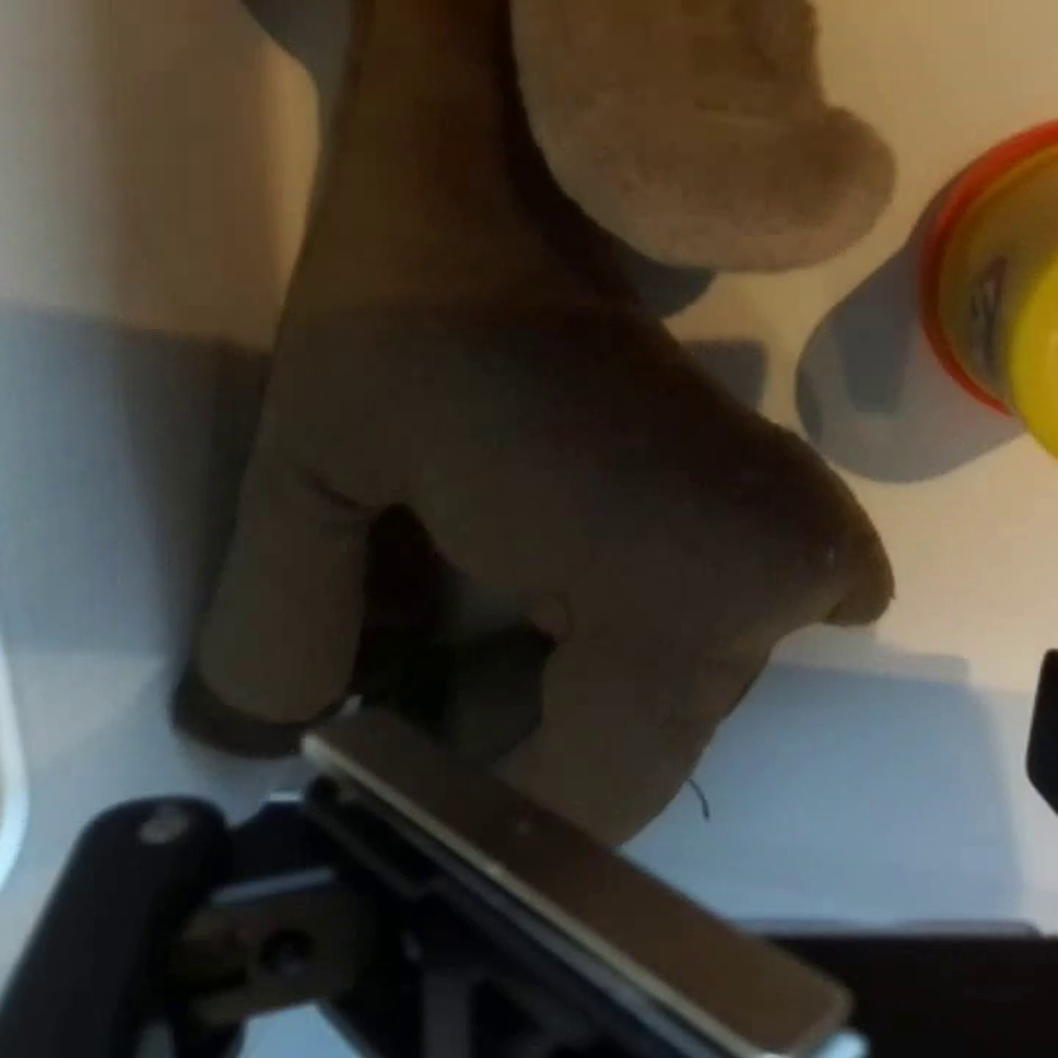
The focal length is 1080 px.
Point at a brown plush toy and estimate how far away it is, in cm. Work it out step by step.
Pixel: (491, 401)
Opposite edges: (282, 319), (805, 444)
Size in pixels = sqrt((805 - 282)**2 + (444 - 319)**2) = 538 px
Actual size ~ 8.7 cm
Depth = focal length * actual size / size in pixels = 1080 * 8.7 / 538 = 17.5 cm
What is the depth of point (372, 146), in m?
0.157
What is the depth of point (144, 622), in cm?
19.0
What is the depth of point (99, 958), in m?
0.086
